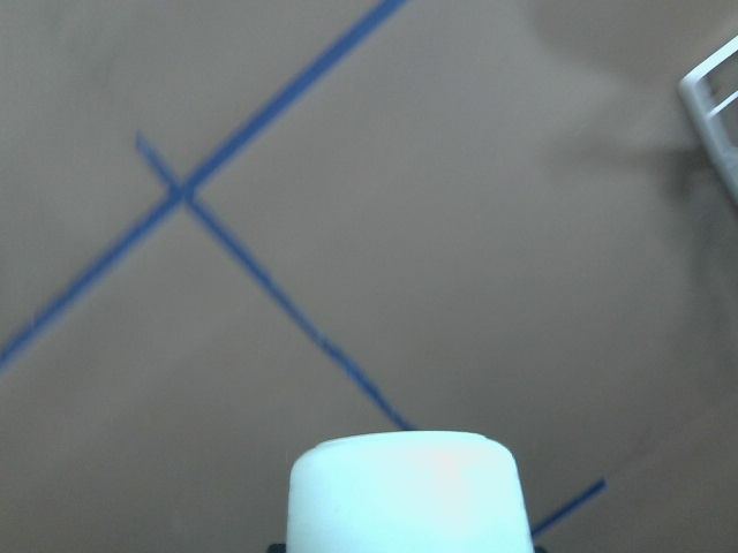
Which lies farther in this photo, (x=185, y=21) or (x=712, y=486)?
(x=712, y=486)

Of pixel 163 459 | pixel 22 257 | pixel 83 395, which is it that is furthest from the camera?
pixel 163 459

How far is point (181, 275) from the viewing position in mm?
348

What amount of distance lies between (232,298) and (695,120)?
1.049 feet

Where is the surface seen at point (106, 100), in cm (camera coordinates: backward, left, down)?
(-30.3, 14.9, -10.1)

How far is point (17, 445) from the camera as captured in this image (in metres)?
0.386

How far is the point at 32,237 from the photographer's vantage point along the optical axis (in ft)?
1.079

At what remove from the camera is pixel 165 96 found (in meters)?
0.305

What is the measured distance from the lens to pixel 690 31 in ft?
1.043

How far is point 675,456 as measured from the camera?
0.449 meters

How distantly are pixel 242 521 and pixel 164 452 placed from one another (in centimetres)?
9.0

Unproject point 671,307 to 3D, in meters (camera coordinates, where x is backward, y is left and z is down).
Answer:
(-0.393, -0.222, 0.020)

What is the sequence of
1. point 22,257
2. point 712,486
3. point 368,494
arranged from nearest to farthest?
point 368,494 < point 22,257 < point 712,486

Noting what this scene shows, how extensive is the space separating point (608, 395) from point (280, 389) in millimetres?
253

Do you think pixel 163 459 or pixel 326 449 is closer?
pixel 326 449

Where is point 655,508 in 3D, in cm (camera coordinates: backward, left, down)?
(-47.0, -25.1, 20.2)

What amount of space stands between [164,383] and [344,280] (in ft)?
0.484

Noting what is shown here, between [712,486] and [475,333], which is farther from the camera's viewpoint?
[712,486]

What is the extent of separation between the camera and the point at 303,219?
341 millimetres

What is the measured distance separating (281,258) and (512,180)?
0.516ft

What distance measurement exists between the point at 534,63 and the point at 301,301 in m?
0.208

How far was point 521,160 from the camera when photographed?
34.0cm

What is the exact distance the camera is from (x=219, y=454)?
406 mm
